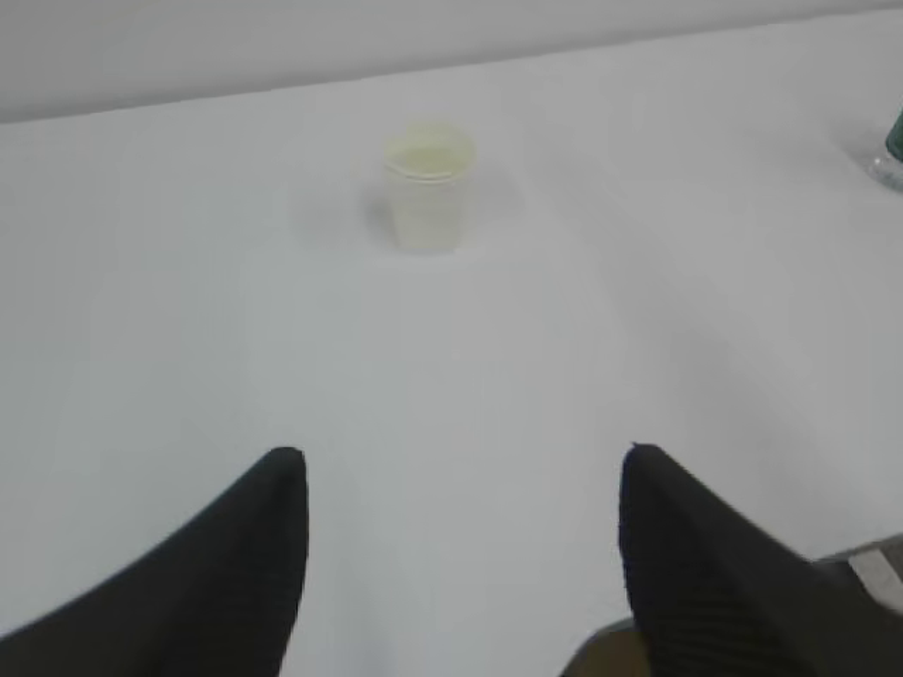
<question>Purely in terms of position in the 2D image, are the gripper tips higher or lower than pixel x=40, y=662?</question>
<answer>higher</answer>
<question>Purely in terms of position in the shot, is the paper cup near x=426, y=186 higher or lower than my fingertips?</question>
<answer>higher</answer>
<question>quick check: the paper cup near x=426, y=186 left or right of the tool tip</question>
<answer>left</answer>
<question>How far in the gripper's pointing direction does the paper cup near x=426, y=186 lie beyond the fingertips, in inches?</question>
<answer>15.0</answer>
